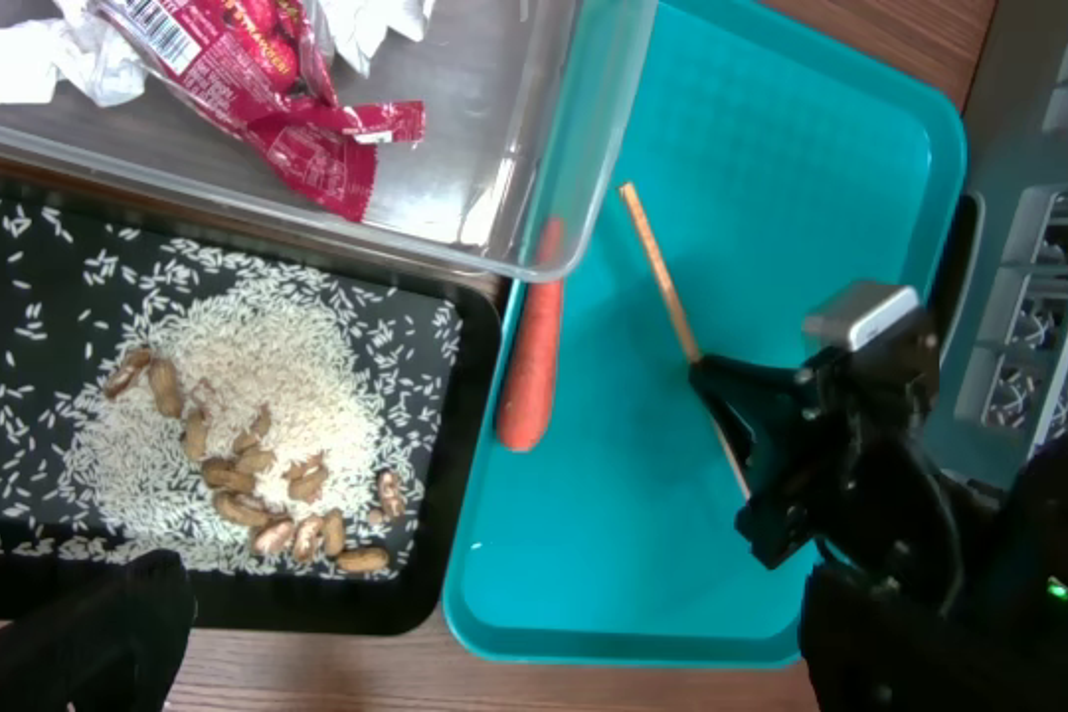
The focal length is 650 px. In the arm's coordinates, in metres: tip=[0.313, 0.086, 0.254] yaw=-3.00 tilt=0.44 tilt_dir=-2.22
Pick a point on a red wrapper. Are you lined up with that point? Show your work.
Red wrapper: at (291, 99)
Spot straight below the gripper: (338, 350)
Gap right in the picture: about -0.020 m
Gap up in the picture: about 0.116 m
Picture right, in the arm's axes = (cos(yaw), sin(yaw)) = (cos(-3.00), sin(-3.00)) = (-0.990, -0.141)
Picture up, in the arm's axes = (-sin(yaw), cos(yaw)) = (0.141, -0.990)
Move = gap right * picture right + gap up * picture up = -0.020 * (-0.990, -0.141) + 0.116 * (0.141, -0.990) = (0.036, -0.112) m
New position = tip + move = (0.313, 0.086) + (0.036, -0.112) = (0.349, -0.026) m
Distance to move = sqrt(0.036^2 + (-0.112)^2) = 0.118 m
Lined up (within 0.02 m)? 0.118 >= 0.02, so no
